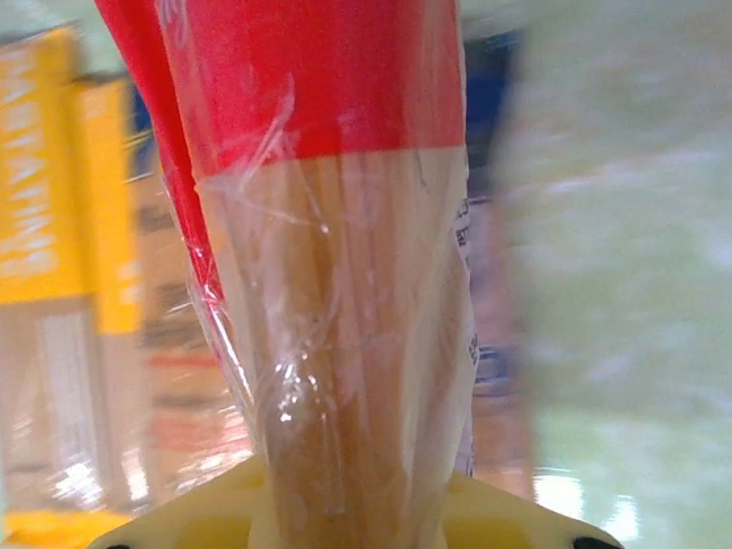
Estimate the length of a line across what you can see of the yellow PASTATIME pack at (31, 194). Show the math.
Actual size ≈ 15.1 cm
Edges: (4, 43), (50, 297)
Apparent size = √((50 - 4)² + (297 - 43)²) = 258 px
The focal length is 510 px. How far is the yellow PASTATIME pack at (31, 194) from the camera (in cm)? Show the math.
Depth = focal length · actual size / apparent size = 510 · 15.1 / 258 = 29.8 cm
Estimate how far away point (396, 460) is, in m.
0.064
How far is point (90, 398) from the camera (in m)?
0.296
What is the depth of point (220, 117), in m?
0.062
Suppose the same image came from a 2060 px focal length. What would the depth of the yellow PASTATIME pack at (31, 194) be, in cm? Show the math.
Depth = focal length · actual size / apparent size = 2060 · 15.1 / 258 = 120.6 cm
